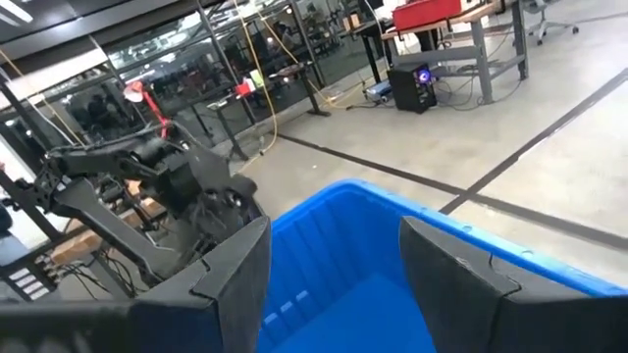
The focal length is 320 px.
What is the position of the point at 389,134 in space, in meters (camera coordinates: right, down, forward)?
(0.800, -0.413, 3.336)

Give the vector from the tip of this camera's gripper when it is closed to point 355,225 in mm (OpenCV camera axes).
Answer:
(62, 66, 426)

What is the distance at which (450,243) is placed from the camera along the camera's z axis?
83 millimetres

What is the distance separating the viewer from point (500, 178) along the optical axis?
2.034 meters

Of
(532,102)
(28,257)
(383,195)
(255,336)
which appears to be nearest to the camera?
(255,336)

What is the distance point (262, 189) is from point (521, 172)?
7.625 ft

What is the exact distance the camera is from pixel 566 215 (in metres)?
1.593

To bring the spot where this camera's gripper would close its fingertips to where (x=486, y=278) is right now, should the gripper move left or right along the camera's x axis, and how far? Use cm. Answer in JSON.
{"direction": "right", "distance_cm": 2.5}

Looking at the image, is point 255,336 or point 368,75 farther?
point 368,75

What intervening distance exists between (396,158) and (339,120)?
1.747 m

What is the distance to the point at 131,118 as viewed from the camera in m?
4.567

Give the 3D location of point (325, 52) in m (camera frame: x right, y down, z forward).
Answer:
(0.208, -1.941, 5.084)

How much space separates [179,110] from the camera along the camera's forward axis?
482.4cm

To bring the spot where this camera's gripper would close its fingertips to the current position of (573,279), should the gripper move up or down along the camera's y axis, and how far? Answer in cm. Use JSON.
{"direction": "down", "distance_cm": 6.4}

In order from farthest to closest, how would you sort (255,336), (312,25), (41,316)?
(312,25), (255,336), (41,316)

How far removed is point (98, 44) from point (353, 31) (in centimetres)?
341.2

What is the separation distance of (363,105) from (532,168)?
8.970ft

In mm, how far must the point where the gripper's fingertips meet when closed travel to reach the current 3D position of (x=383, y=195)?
366

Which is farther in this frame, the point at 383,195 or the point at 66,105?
the point at 66,105

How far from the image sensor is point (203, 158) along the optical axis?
1.552 ft

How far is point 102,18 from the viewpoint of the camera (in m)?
4.148

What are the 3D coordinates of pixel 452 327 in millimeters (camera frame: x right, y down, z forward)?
(34, 37, 76)

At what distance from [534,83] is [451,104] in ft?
2.439

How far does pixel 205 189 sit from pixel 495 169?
7.152 feet

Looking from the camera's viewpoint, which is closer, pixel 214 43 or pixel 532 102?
pixel 532 102

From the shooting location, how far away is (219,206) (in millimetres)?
508

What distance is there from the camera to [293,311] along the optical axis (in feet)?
1.707
